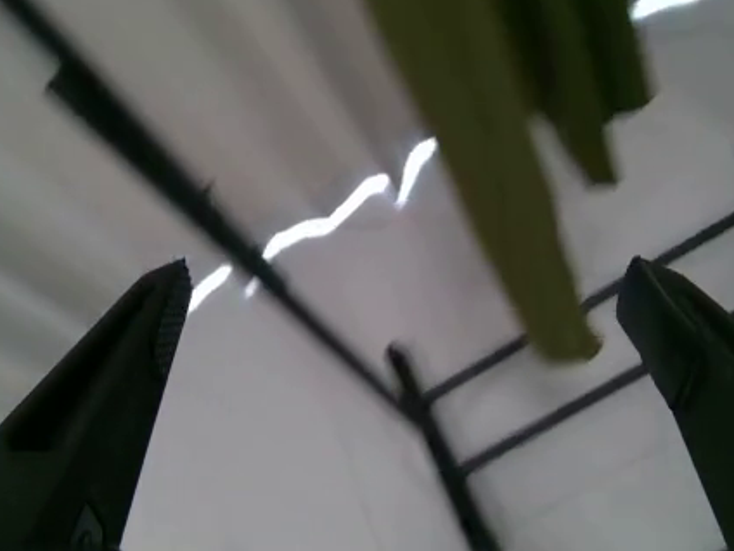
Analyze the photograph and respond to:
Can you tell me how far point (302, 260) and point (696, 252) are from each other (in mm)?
819

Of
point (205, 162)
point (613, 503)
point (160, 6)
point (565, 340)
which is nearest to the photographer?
point (565, 340)

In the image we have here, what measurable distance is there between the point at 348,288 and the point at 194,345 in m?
0.416

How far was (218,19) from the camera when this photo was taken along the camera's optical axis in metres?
1.026

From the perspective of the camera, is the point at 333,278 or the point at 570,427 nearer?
the point at 570,427

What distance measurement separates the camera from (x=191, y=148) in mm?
1171

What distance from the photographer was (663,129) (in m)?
1.067

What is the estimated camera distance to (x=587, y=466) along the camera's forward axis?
31.20 inches

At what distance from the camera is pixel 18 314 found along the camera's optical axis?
1252 millimetres

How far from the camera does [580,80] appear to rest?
442 mm

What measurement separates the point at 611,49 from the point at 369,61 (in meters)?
0.776

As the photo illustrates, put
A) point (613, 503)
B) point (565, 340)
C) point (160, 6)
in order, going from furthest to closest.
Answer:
1. point (160, 6)
2. point (613, 503)
3. point (565, 340)

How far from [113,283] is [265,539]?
0.693m

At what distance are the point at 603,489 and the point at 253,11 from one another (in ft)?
3.234

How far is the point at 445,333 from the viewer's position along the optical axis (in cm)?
102.9

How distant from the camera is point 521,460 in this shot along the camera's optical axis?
840 millimetres

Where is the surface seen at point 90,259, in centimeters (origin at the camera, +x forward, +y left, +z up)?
(123.8, 61.7, 3.6)

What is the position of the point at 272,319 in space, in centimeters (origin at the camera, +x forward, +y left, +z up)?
(126.5, 21.4, -10.1)

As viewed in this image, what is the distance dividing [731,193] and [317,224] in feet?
2.813

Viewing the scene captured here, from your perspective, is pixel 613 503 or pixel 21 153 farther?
pixel 21 153

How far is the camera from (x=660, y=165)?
1.024m

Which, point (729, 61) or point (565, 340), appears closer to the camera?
point (565, 340)

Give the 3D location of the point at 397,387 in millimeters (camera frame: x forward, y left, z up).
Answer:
(984, -54, -198)
